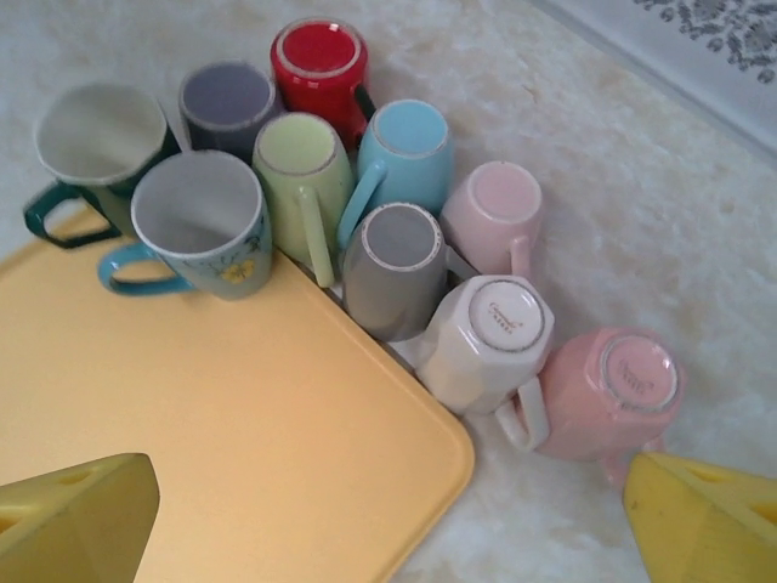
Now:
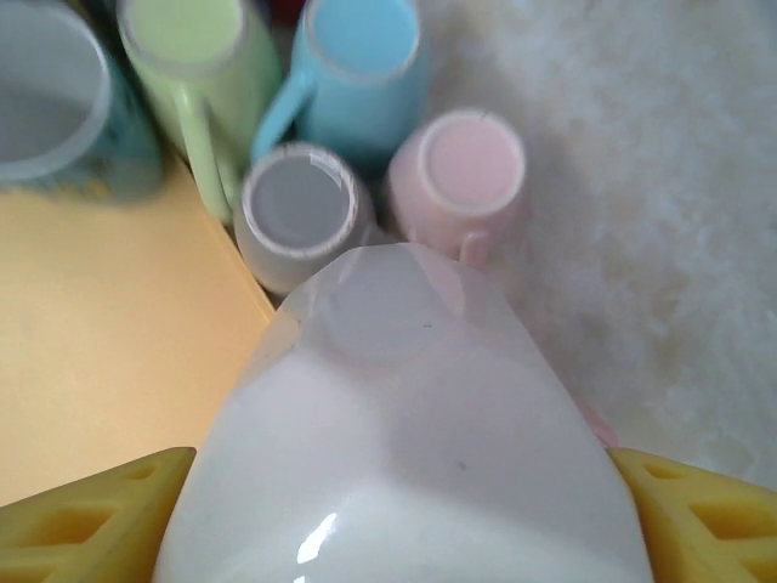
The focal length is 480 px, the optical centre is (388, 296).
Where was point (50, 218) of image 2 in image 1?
[190, 316]
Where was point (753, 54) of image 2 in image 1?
[657, 106]
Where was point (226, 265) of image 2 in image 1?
[330, 322]
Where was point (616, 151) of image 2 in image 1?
[589, 185]
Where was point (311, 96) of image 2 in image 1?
[384, 175]
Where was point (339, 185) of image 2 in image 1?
[424, 219]
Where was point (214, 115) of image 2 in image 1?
[321, 204]
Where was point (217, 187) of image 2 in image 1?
[326, 252]
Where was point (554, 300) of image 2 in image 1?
[584, 297]
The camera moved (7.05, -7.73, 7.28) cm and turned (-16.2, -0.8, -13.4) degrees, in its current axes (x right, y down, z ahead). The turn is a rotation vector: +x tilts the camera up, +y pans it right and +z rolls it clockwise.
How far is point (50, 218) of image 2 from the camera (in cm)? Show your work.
In image 1: (190, 316)
Lens distortion: small
Corrected for the turn = (190, 316) rotated by (16.2, 0.8, 13.4) degrees = (207, 131)
Parallax in x = 207 - 50 = 157 px
Pixels from centre = 207 - 388 = -181 px
Depth = (focal length * move right - pixels from centre * move ahead) / parallax = (480 * 7.05 - (-181) * 7.28) / 157 = (3384 - (-1317.68)) / 157 = 4701.68 / 157 = 29.9 cm
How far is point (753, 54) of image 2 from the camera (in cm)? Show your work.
In image 1: (657, 106)
Lens distortion: small
Corrected for the turn = (657, 106) rotated by (16.2, 0.8, 13.4) degrees = (768, 9)
Parallax in y = 9 - 54 = -45 px
Pixels from centre = 9 - 296 = -287 px
Depth = (focal length * move down - pixels from centre * move ahead) / parallax = (480 * (-7.73) - (-287) * 7.28) / (-45) = (-3710.4 - (-2089.36)) / (-45) = -1621.04 / (-45) = 36.0 cm
